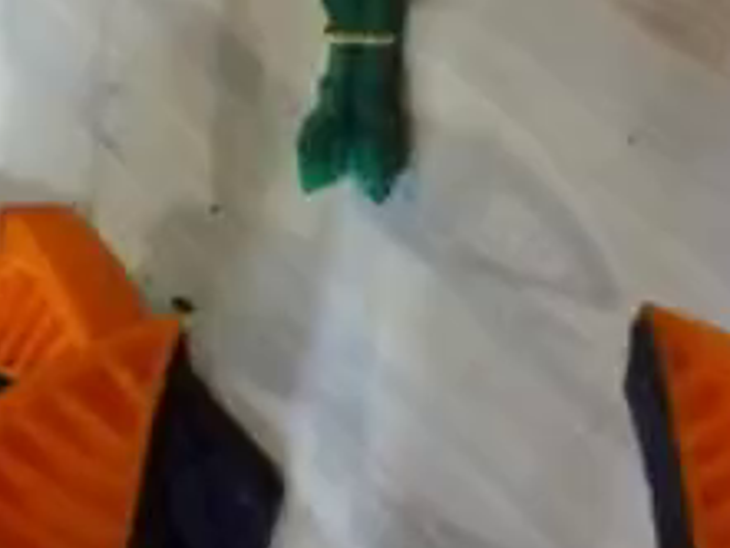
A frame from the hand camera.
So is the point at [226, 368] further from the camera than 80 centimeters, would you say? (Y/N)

N.

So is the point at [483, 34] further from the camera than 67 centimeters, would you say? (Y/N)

N.

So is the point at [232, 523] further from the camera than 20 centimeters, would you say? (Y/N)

Y.

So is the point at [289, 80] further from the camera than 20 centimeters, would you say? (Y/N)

Y.

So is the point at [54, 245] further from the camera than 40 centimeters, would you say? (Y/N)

N.

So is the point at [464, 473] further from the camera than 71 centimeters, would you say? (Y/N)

N.

